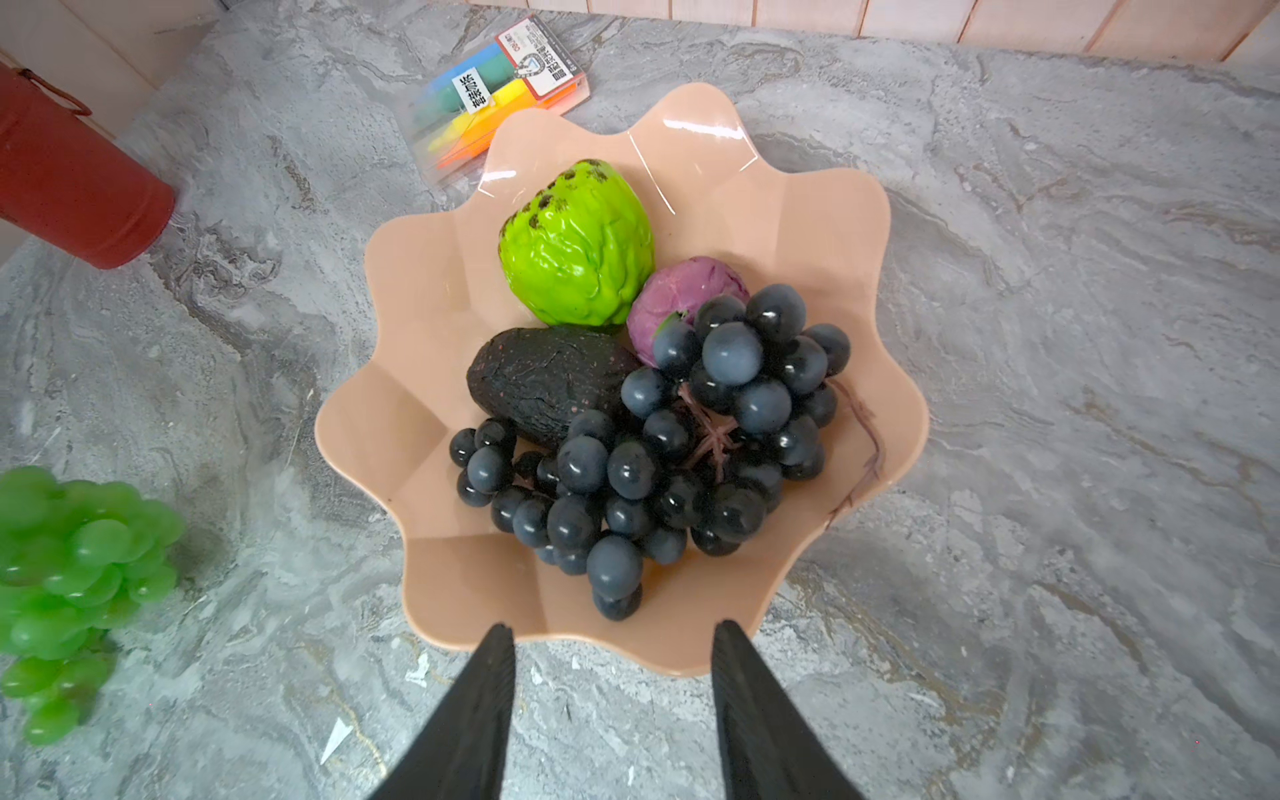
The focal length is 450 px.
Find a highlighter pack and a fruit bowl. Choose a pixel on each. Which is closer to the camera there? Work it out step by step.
Highlighter pack: pixel (522, 73), depth ≈ 33.4 cm
Fruit bowl: pixel (797, 229), depth ≈ 20.8 cm
Comparison: 20.8 < 33.4
Closer to the camera: fruit bowl
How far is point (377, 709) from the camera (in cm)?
21.7
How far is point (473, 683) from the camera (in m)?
0.07
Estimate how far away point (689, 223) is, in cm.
24.4
